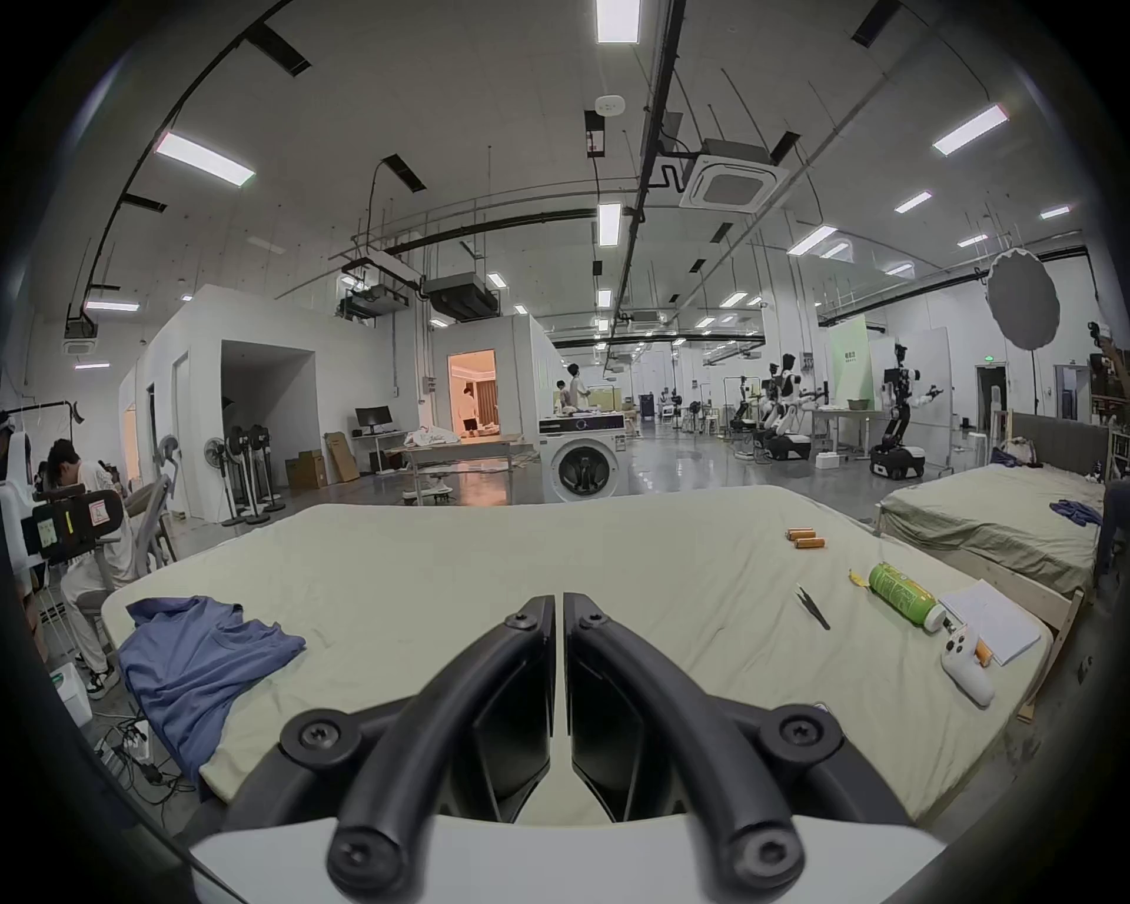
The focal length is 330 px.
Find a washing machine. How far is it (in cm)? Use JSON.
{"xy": [582, 447], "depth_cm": 230.3}
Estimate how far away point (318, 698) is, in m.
0.283
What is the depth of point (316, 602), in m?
0.517
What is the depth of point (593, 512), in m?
1.060
